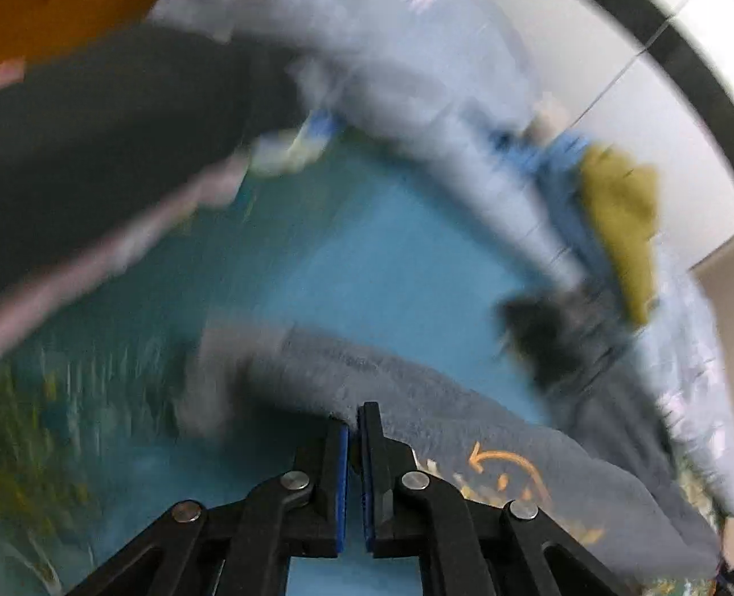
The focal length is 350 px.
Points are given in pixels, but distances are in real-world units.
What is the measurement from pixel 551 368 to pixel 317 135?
382 mm

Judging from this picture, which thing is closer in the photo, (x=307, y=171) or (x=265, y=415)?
(x=265, y=415)

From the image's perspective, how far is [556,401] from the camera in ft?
1.095

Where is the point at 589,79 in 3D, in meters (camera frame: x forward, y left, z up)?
(1.085, -0.989, 0.974)

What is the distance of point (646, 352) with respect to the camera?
42.3 centimetres

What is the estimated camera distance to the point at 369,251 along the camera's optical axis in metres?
0.322

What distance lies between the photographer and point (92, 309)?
0.616ft

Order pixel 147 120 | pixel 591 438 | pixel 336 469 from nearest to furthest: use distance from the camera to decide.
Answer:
1. pixel 336 469
2. pixel 147 120
3. pixel 591 438

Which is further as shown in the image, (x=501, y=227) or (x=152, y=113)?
(x=501, y=227)

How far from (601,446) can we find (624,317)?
0.626ft

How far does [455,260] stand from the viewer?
36.9cm

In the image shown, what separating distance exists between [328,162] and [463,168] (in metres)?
0.160

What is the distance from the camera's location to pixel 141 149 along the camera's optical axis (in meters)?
0.173

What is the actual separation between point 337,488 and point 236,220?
25.6 centimetres

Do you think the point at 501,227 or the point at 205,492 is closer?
the point at 205,492

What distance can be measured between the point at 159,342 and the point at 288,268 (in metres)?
0.117

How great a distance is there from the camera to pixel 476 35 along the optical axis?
0.697 m

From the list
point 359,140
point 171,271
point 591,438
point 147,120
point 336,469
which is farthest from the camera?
point 359,140

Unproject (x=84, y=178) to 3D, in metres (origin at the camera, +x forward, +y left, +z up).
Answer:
(0.146, 0.162, 0.073)

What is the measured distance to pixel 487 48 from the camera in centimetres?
74.6

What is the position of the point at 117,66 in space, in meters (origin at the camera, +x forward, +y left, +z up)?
(0.144, 0.156, 0.152)

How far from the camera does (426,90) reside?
0.384m
